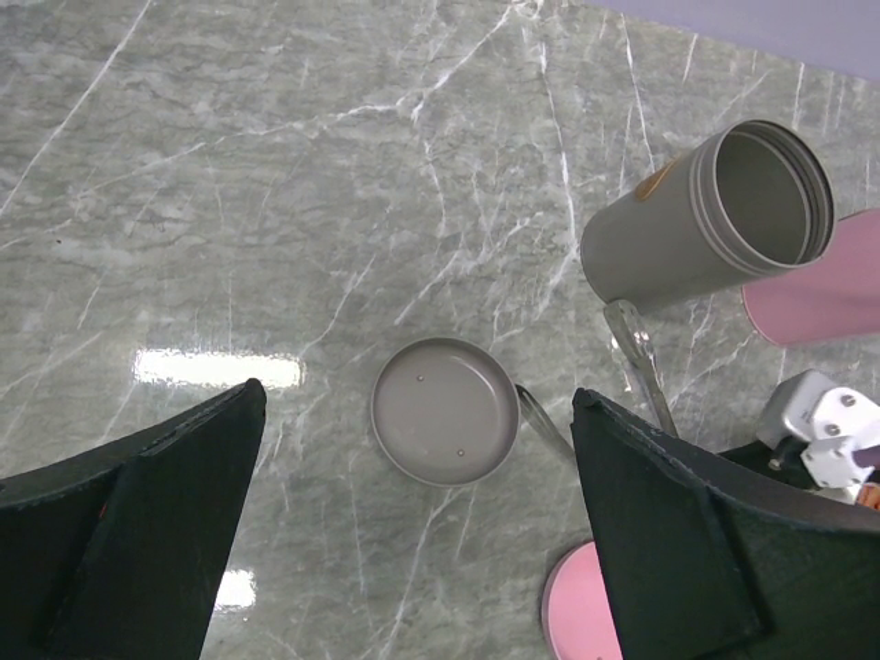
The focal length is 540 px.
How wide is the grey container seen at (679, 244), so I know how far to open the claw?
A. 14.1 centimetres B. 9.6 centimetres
B.
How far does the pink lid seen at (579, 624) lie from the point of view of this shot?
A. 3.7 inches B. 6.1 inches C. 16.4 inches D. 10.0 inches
C.
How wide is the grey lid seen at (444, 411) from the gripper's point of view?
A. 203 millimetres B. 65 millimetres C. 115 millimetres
C.
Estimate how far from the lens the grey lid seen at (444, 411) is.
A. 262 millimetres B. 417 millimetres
B.
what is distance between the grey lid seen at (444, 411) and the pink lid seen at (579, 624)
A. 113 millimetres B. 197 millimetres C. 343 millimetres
B.
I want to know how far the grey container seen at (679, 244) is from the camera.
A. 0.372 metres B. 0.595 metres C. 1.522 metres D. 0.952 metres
A.
